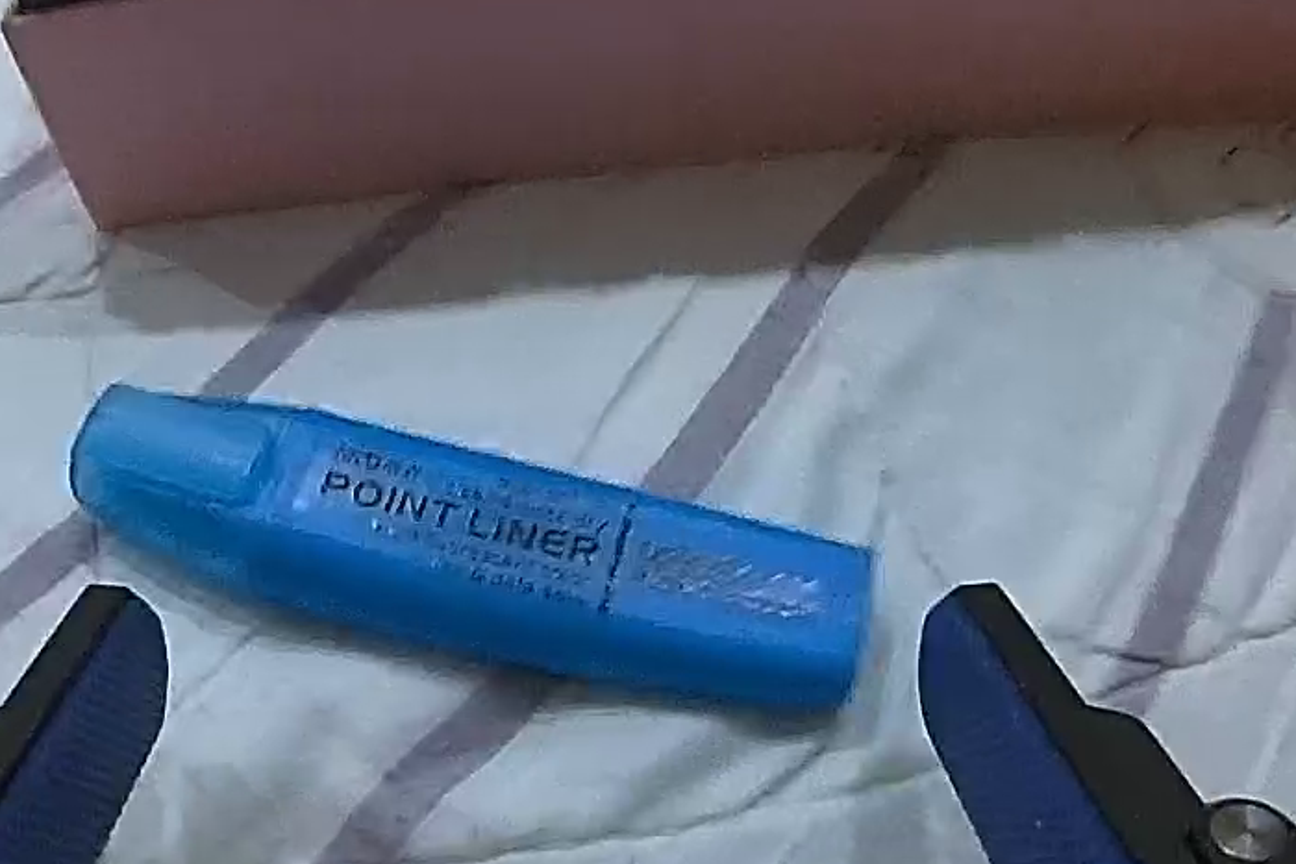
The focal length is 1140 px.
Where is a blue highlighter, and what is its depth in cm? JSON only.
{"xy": [474, 541], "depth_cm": 12.9}
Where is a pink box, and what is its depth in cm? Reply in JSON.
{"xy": [745, 47], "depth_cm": 17.2}
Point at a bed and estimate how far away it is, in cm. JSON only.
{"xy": [1208, 409], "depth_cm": 14.7}
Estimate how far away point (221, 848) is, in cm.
11.7
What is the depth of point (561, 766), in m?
0.122
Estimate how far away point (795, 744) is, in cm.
12.2
